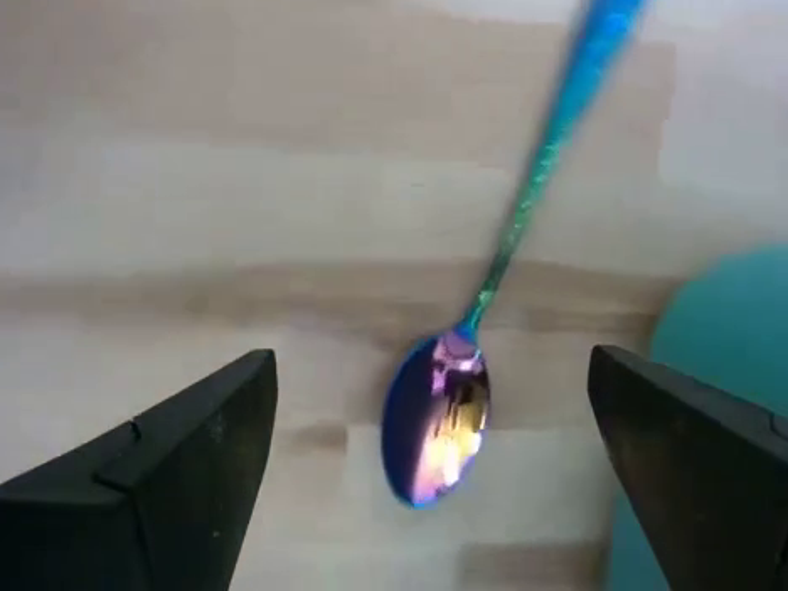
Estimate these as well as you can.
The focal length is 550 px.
Need depth of the iridescent spoon @ (438, 413) from the camera. Use a full sentence.
Answer: The range from the camera to the iridescent spoon @ (438, 413) is 180 millimetres.
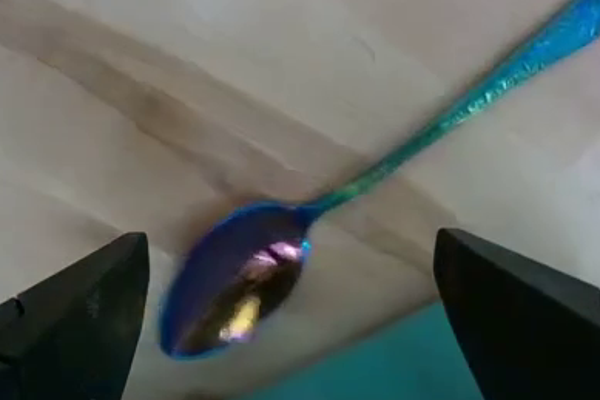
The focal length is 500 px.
Need depth of the iridescent spoon @ (414, 152) from the camera. Use a full sentence.
Answer: The range from the camera to the iridescent spoon @ (414, 152) is 152 millimetres.
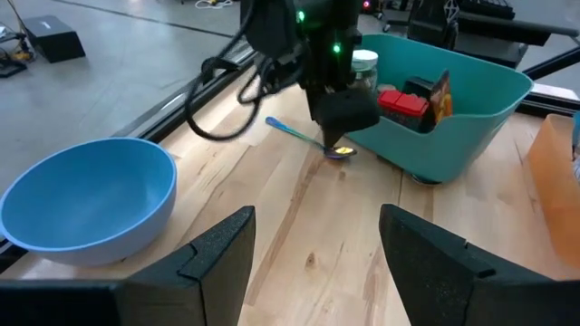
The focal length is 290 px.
Need depth of the red box @ (404, 102) from the camera. Use a full sentence.
Answer: The range from the camera to the red box @ (404, 102) is 408 millimetres.
